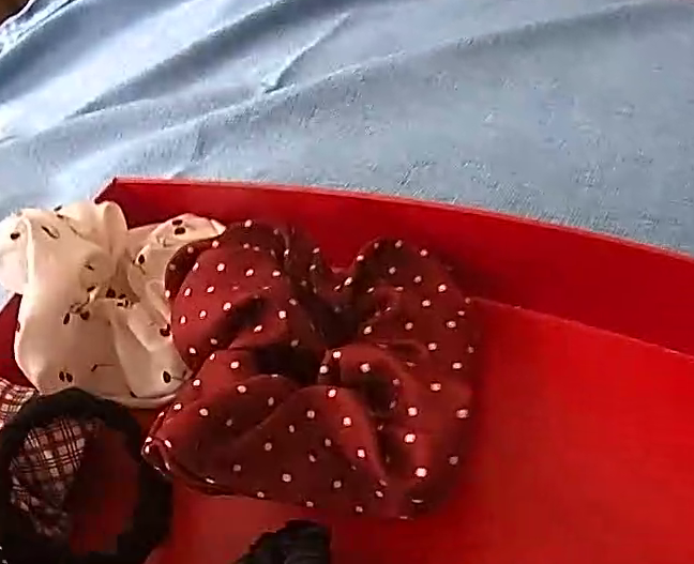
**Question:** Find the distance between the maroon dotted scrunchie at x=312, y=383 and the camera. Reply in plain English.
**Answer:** The maroon dotted scrunchie at x=312, y=383 sits about 146mm away.

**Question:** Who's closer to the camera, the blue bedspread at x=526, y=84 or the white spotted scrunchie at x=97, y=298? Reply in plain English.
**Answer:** The closer one is the white spotted scrunchie.

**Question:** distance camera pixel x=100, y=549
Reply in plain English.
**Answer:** About 158mm.

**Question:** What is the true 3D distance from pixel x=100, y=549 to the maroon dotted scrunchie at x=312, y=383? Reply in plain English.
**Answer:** About 77mm, straight-line.

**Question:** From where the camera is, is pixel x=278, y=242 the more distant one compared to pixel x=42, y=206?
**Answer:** no

